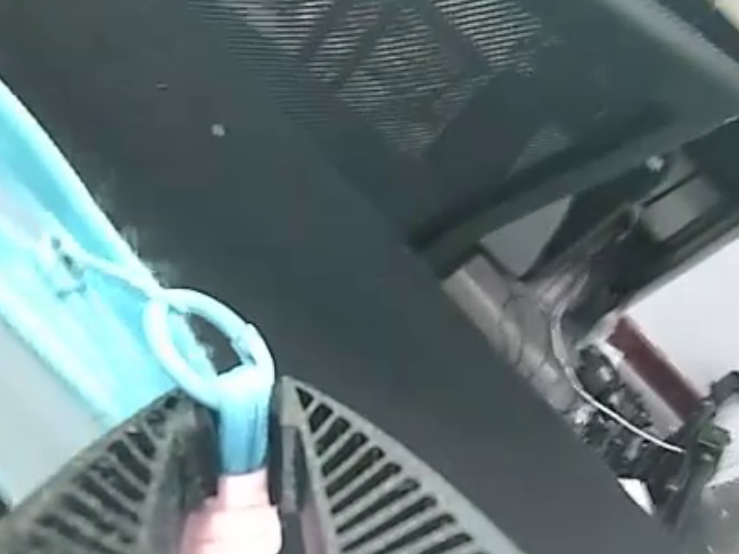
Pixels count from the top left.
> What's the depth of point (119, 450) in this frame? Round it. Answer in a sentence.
Point (119, 450) lies at roughly 4 inches from the camera.
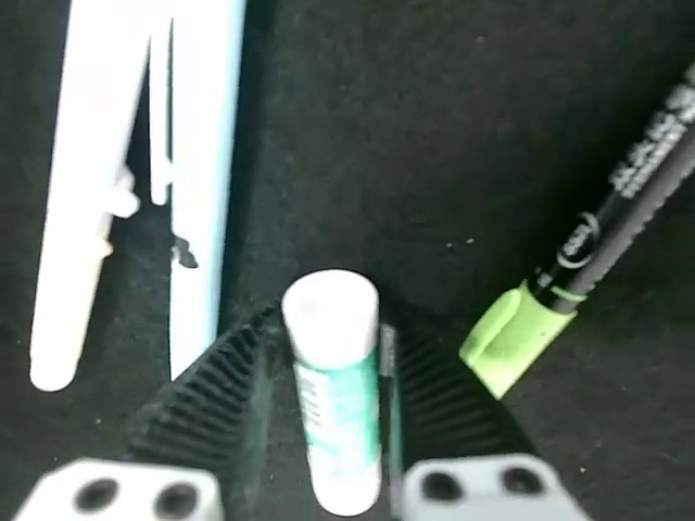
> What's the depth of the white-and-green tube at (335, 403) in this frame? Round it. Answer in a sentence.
The white-and-green tube at (335, 403) lies at roughly 5 inches from the camera.
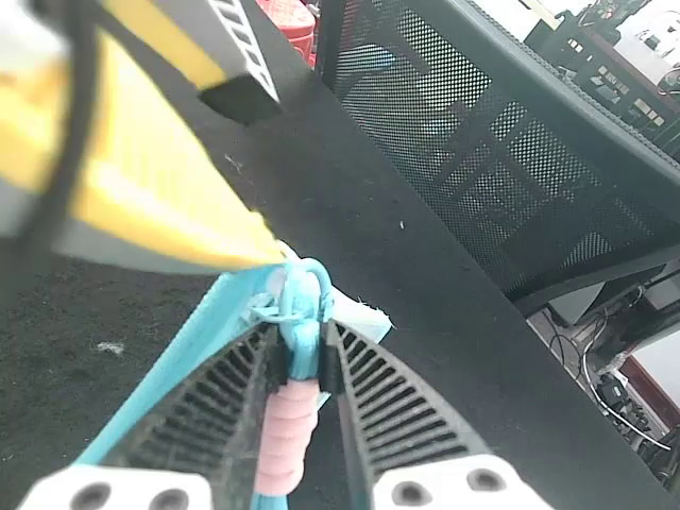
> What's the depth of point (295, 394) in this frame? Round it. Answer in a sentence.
Point (295, 394) lies at roughly 5 inches from the camera.
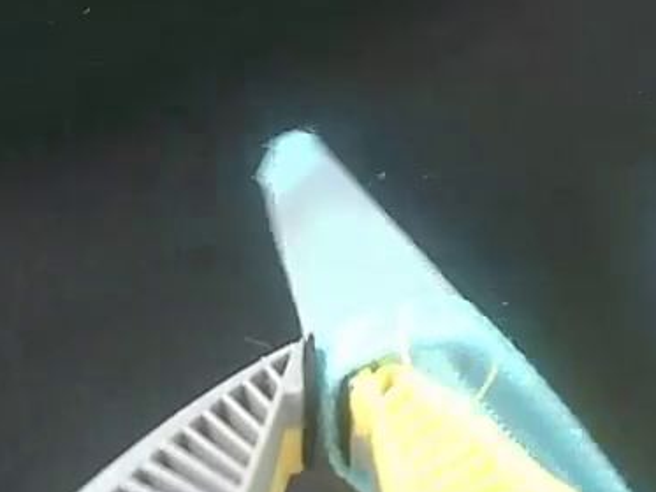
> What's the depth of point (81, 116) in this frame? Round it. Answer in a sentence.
Point (81, 116) lies at roughly 18 inches from the camera.
